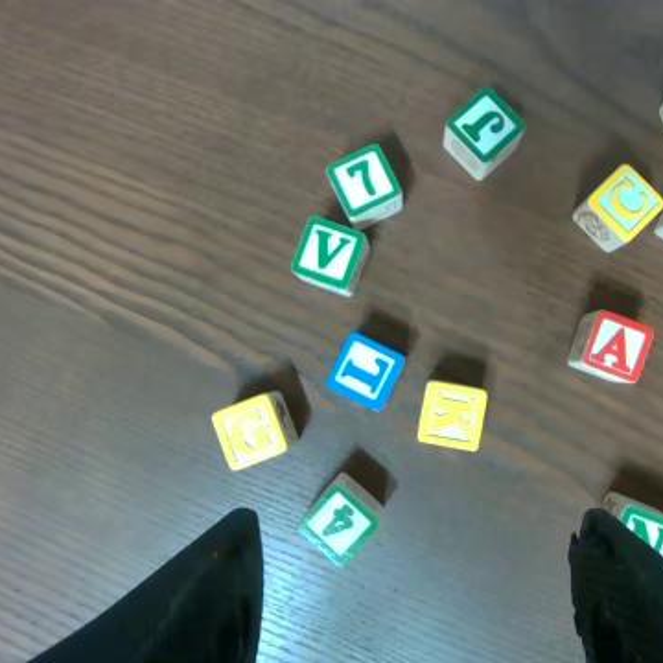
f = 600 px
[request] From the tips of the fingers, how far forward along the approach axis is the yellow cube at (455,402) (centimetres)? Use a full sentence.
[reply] The along-axis distance from the fingertips to the yellow cube at (455,402) works out to 17.8 centimeters.
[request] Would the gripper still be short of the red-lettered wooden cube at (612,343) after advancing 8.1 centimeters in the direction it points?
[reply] Yes
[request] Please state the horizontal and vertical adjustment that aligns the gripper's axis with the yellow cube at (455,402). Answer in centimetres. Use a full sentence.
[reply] Move the gripper 2.1 centimeters to the right and 8.8 centimeters down.
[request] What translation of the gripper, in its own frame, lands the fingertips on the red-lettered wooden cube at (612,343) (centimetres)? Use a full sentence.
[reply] You'd move 9.9 centimeters to the right, 6.3 centimeters down and 19.2 centimeters forward.
